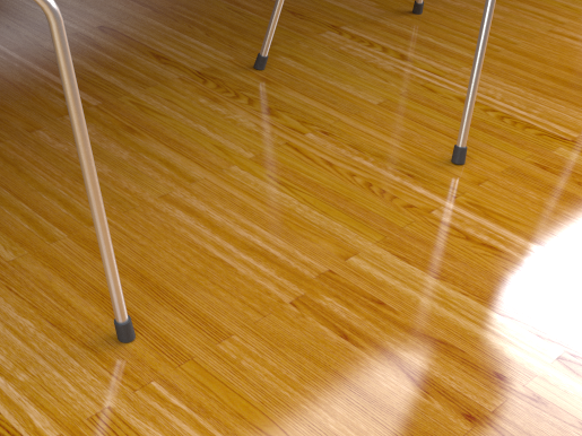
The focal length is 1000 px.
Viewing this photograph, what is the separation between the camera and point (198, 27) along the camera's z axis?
164 centimetres

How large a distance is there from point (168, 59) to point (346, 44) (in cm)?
30

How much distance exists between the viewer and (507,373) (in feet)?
3.24

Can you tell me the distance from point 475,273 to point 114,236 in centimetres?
40

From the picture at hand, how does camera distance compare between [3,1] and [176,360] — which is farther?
[3,1]

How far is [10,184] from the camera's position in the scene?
1.17m

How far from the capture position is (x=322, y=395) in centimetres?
93

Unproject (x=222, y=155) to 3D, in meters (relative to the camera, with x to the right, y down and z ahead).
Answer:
(-0.09, -0.08, 1.28)

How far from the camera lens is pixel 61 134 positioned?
1281 millimetres

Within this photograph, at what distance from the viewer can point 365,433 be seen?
2.94 ft

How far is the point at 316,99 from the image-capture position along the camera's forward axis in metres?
1.45

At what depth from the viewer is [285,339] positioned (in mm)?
988

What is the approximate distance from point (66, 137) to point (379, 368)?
543mm

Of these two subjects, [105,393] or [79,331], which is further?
[79,331]

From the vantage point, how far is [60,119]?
4.32 feet

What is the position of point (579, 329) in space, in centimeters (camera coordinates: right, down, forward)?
(29, 11, 106)

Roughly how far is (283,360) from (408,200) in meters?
0.35

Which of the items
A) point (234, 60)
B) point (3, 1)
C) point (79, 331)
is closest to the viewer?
point (79, 331)

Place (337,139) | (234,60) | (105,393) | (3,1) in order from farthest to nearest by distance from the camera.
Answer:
(3,1)
(234,60)
(337,139)
(105,393)

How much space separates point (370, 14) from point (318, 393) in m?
0.99

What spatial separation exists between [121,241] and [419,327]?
331mm

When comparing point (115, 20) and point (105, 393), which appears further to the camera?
point (115, 20)

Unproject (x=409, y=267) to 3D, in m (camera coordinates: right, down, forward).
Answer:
(0.13, 0.05, 1.12)
